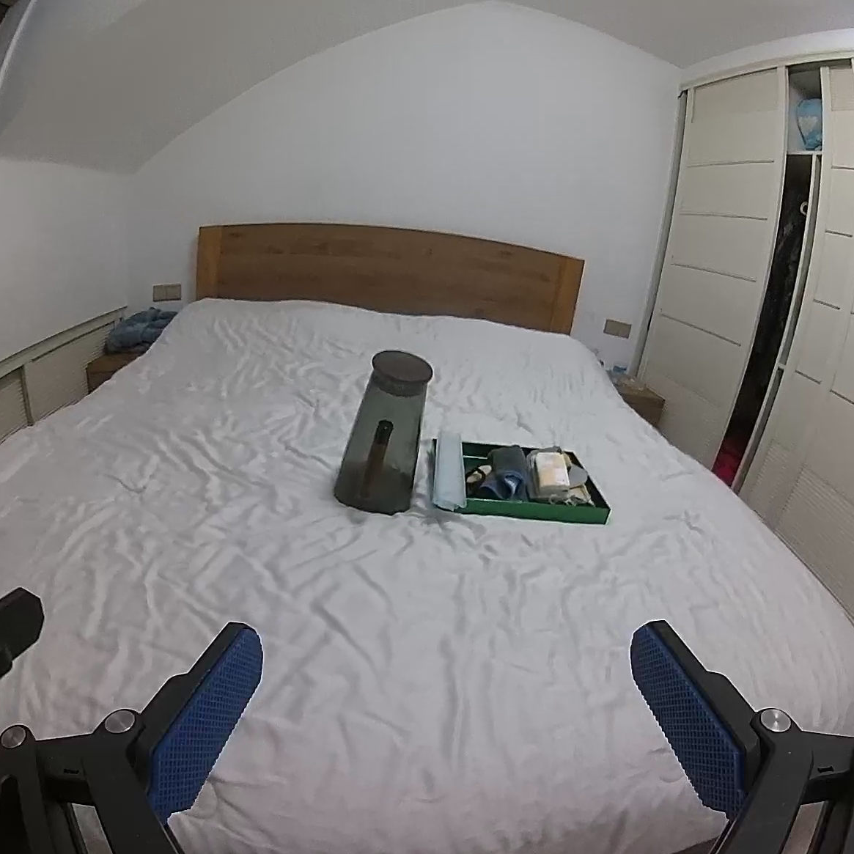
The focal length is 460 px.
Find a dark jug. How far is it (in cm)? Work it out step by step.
Position in the image: (375, 479)
Endpoints: (368, 510), (412, 355)
Span in pixels = sqrt((412 - 368)^2 + (510 - 355)^2) = 161 px
Actual span ≈ 22.6 cm
Depth = focal length * actual span / span in pixels = 460 * 22.6 / 161 = 64.6 cm
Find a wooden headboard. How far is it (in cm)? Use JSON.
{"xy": [367, 267], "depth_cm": 169.3}
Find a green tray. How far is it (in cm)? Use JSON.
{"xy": [473, 452], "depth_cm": 83.5}
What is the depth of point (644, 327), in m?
2.047
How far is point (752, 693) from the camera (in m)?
0.427
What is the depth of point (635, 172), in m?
1.621
